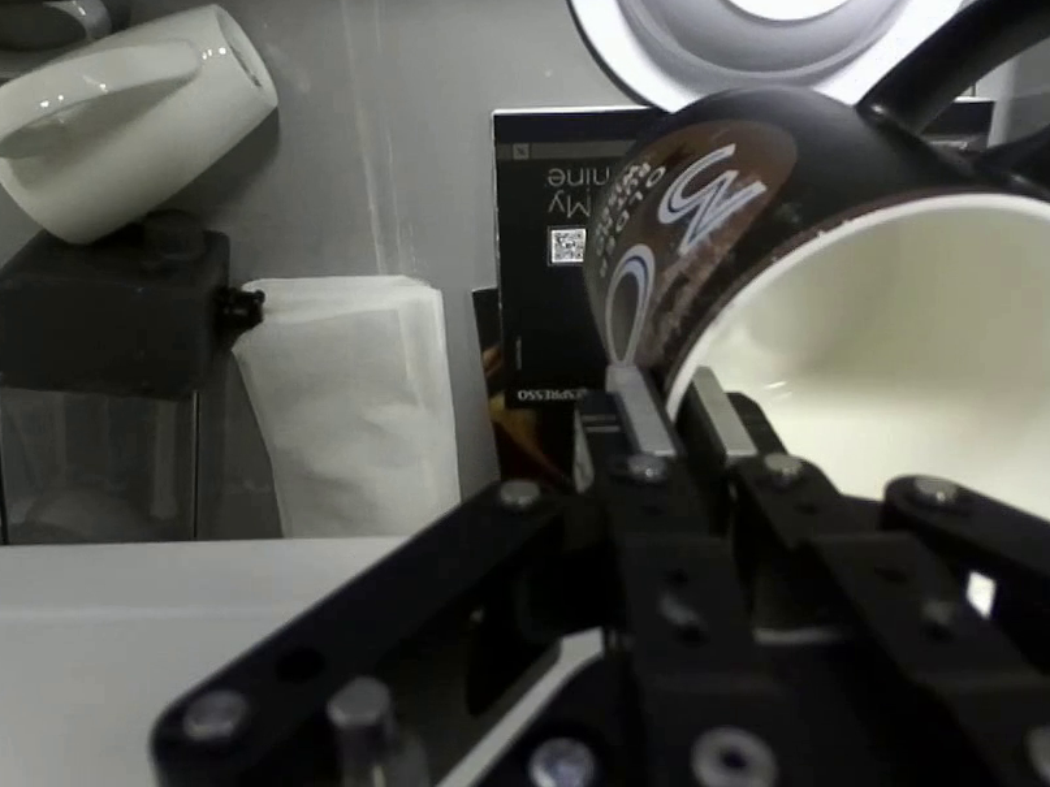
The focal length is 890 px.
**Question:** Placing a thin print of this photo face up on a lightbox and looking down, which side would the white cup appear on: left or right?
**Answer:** Left

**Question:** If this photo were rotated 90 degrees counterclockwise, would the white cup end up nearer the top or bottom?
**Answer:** Bottom

